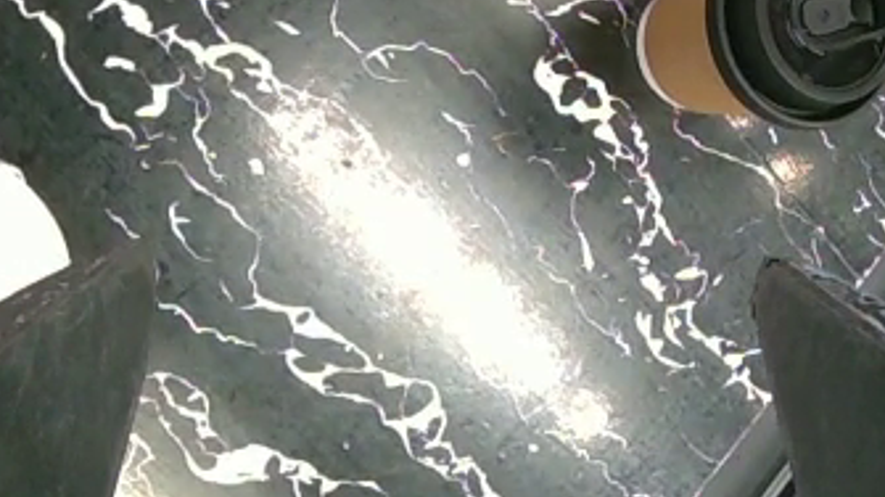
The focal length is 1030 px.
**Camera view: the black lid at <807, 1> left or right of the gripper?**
right

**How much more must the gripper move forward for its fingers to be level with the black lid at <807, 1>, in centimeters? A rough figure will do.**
22

